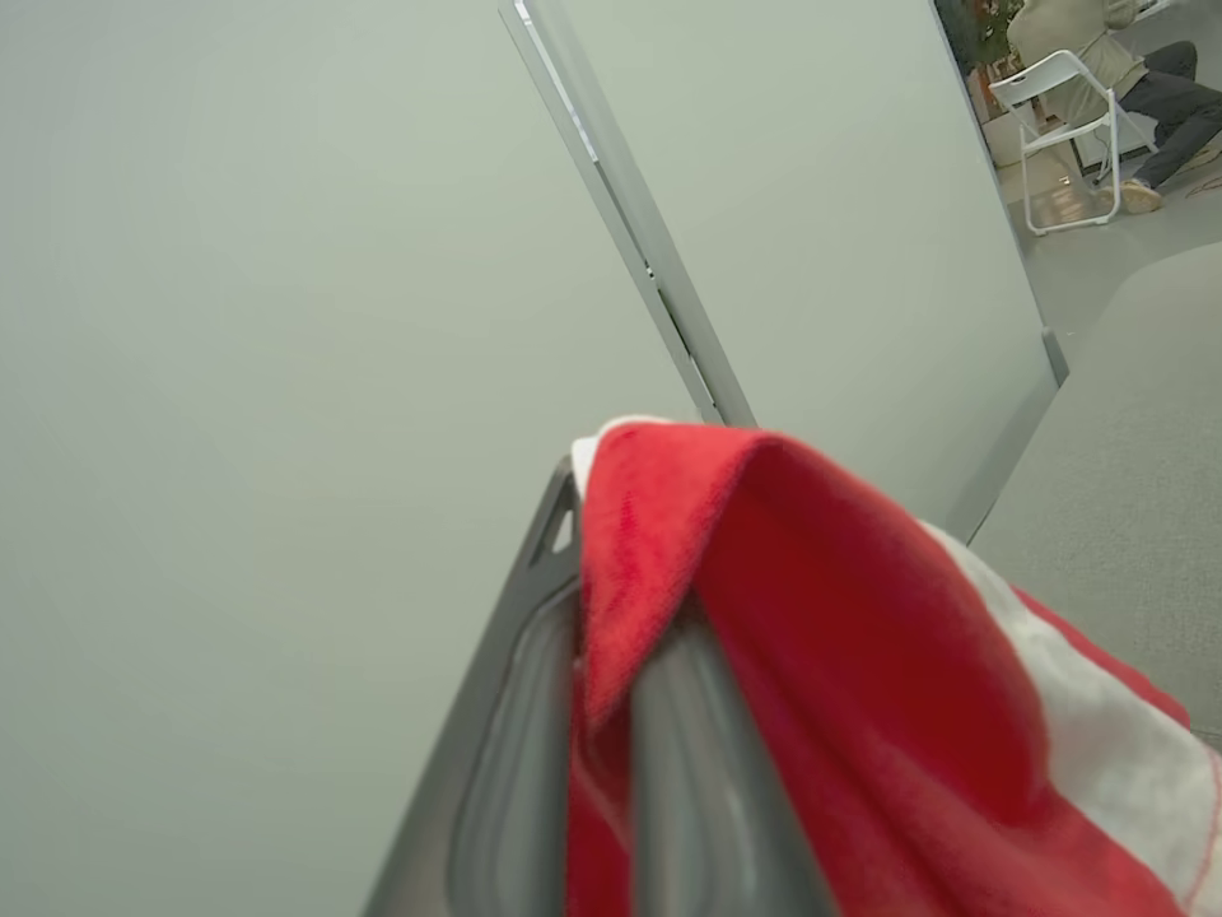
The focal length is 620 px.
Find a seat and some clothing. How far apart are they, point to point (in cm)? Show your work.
Seat: at (1057, 68), depth ≈ 238.6 cm
Clothing: at (1193, 110), depth ≈ 230.9 cm
Offset in the image plane ≈ 55.1 cm
Depth offset = 238.6 − 230.9 = 7.7 cm
Straight-line distance = √(offset in the image plane² + depth offset²) = √(55.1² + 7.7²) = 55.6 cm
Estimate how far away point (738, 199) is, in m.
0.81
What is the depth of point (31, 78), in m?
0.41
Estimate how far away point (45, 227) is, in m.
0.41
